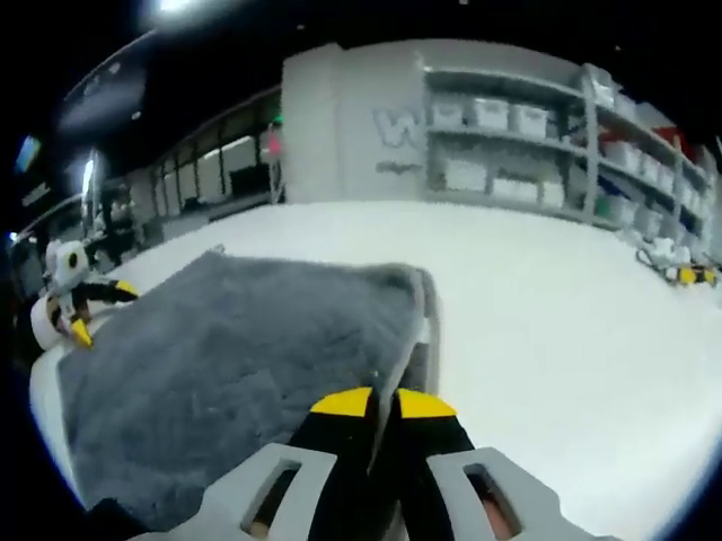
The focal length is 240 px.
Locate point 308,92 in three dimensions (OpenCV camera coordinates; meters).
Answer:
(-0.768, -2.105, 2.003)

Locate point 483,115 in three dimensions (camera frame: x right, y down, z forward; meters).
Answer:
(0.810, -1.251, 1.371)

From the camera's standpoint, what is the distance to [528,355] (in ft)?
0.47

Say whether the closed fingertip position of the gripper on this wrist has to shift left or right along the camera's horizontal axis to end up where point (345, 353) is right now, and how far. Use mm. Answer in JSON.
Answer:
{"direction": "left", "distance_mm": 30}

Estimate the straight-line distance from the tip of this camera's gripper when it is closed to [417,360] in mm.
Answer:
25

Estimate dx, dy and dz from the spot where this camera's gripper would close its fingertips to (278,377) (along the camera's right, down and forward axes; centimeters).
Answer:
(-7.1, 0.4, 0.1)

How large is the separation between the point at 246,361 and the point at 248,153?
4.17 meters

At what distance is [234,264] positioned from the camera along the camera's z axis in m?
0.28

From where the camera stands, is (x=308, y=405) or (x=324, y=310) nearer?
(x=308, y=405)

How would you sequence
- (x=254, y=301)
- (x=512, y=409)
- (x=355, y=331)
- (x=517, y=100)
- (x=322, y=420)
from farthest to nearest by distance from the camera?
(x=517, y=100), (x=254, y=301), (x=355, y=331), (x=512, y=409), (x=322, y=420)

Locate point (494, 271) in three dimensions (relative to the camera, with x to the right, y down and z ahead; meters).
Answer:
(0.150, -0.011, 0.279)

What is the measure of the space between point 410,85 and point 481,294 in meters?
2.69

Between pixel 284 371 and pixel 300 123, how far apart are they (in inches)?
112.03

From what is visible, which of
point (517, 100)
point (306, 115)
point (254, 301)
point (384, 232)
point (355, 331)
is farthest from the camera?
point (306, 115)

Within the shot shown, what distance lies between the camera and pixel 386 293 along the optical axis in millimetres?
195

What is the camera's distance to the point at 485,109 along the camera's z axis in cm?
133.9

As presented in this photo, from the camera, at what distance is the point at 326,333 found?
0.524 ft

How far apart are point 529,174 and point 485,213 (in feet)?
6.58

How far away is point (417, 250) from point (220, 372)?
0.973 feet

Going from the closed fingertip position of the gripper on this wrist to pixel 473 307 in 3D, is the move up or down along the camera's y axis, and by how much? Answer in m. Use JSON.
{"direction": "up", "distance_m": 0.030}

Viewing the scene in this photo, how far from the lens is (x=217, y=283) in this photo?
0.24 metres

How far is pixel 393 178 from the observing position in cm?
240.4

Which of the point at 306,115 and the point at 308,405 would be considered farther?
the point at 306,115

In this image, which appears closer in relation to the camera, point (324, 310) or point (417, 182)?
point (324, 310)

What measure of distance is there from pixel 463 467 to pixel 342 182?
2.71 m

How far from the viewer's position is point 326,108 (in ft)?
6.86

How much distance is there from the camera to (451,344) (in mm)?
165
